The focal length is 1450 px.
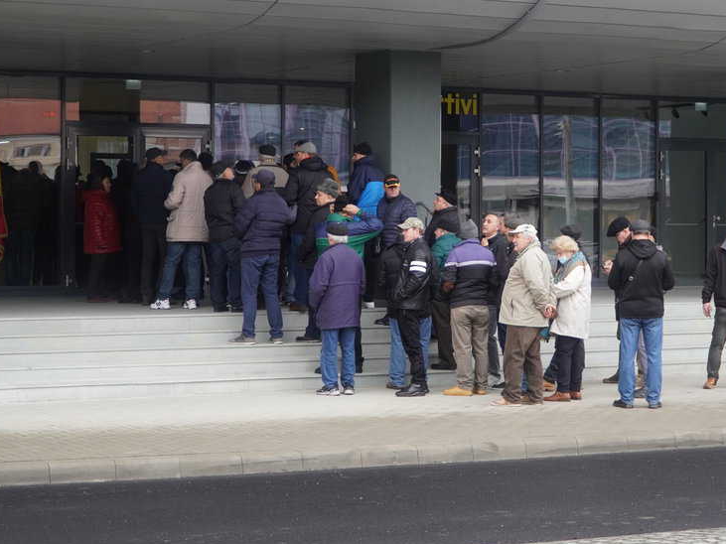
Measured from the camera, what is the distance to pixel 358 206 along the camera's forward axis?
50.2 feet

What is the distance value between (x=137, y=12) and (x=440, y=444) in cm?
659

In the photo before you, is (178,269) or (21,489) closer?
(21,489)

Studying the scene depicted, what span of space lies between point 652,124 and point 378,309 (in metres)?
9.57

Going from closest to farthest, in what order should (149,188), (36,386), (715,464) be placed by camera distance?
(715,464) → (36,386) → (149,188)

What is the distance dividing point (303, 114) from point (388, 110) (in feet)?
14.0

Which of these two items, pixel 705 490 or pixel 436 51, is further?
pixel 436 51

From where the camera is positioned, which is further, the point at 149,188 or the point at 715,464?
the point at 149,188

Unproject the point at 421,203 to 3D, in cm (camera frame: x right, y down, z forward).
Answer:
(68, -80, 1685)

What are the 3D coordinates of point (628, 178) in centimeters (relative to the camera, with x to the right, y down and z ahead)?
(442, -156, 2403)

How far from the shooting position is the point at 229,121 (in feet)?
68.4

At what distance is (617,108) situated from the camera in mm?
23822

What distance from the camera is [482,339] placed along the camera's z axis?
44.8 ft

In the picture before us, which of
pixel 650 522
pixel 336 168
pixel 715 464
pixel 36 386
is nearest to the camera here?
pixel 650 522

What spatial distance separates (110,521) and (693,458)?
183 inches

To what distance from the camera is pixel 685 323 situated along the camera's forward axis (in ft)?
57.7

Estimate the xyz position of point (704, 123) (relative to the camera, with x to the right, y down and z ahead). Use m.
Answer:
(5.80, -2.52, 24.42)

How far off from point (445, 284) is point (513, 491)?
4.40 metres

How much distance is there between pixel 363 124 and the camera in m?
17.7

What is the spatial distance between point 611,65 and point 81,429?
10.4 metres

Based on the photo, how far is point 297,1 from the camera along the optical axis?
15.0 metres

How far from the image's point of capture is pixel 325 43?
17.2 metres

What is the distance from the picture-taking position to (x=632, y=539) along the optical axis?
25.0ft
